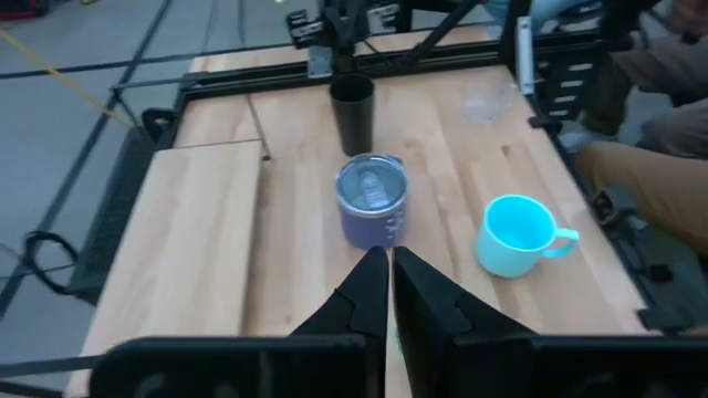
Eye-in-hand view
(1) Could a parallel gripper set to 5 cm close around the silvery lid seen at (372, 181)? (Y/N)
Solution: N
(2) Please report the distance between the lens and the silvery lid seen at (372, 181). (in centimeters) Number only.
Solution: 49.1
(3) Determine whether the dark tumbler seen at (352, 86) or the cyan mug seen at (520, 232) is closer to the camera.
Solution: cyan mug
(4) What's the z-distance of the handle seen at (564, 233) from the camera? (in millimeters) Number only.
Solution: 447
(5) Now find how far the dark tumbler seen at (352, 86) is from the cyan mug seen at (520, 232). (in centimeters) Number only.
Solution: 34.8
